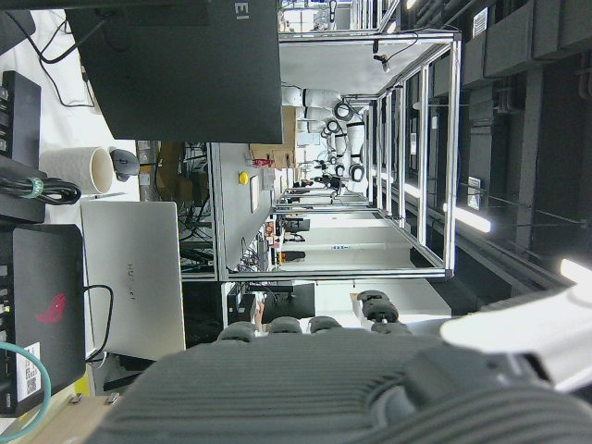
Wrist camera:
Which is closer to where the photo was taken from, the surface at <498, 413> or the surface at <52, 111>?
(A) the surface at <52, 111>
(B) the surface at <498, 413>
(B) the surface at <498, 413>
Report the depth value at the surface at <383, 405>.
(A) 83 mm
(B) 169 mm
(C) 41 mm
(A) 83 mm
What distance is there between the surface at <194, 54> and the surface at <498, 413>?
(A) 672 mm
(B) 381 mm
(A) 672 mm
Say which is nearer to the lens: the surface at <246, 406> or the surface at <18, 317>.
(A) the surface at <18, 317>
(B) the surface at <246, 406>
(B) the surface at <246, 406>
